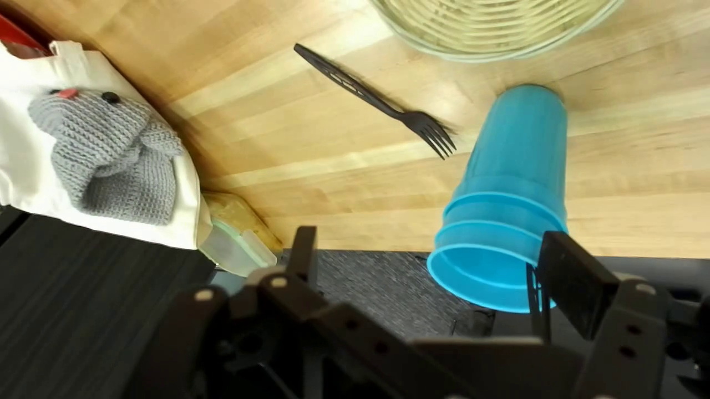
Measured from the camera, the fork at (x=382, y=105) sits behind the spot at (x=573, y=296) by 0.23 m.
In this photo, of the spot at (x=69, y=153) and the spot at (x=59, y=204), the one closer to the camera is the spot at (x=69, y=153).
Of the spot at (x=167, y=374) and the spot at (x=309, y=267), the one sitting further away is the spot at (x=309, y=267).
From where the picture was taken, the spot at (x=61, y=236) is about 0.83 m away.
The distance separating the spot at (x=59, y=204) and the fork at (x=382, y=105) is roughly 0.46 m.
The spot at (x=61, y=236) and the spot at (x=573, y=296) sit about 0.96 m from each other.
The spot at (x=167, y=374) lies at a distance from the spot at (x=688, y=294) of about 2.48 m.
